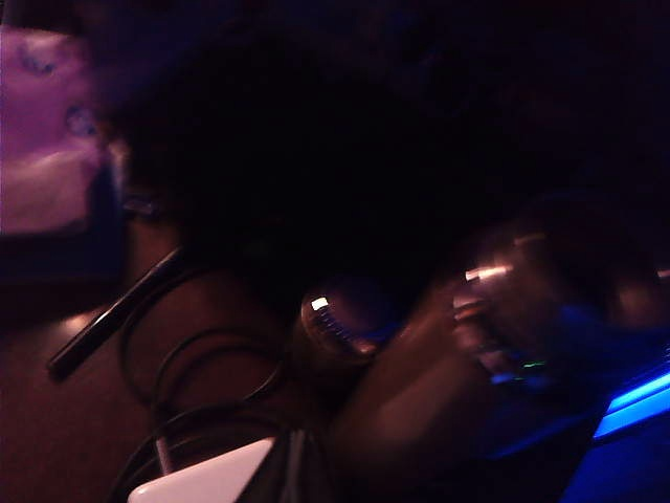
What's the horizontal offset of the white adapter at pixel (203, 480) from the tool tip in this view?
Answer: left 2.6 inches
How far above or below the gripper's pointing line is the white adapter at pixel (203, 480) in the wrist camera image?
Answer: down 6.0 inches
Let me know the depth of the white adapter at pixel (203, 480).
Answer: roughly 9.9 inches
